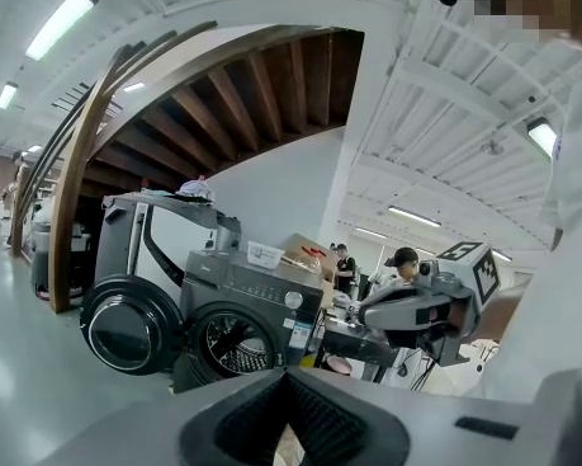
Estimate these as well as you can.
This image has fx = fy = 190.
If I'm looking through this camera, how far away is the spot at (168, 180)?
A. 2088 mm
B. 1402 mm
A

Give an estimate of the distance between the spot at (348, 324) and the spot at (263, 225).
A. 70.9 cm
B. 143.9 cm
B

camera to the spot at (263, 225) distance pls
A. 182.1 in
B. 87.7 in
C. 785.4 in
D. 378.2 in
B

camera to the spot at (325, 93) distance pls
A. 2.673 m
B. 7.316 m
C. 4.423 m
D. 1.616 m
D

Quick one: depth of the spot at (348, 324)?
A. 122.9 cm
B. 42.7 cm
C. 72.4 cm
A

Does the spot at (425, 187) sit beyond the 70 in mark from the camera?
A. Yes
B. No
A

